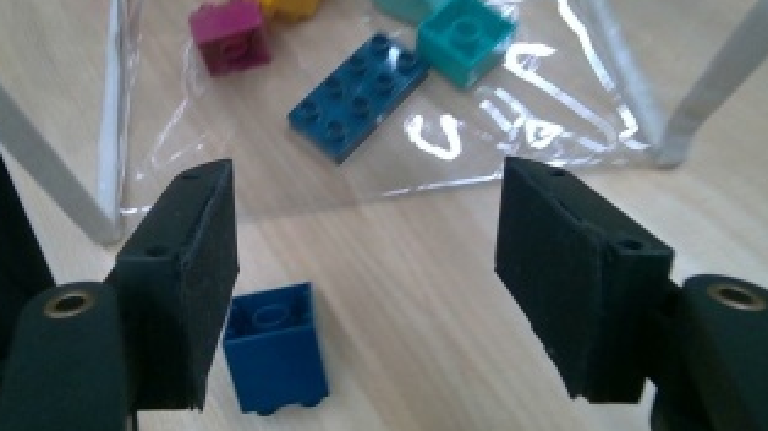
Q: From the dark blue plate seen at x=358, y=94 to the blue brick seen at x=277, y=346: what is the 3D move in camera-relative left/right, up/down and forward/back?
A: 3 cm to the left, 9 cm down and 6 cm back
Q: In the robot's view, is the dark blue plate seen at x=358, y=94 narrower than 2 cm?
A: nope
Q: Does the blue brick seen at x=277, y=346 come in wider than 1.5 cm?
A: yep
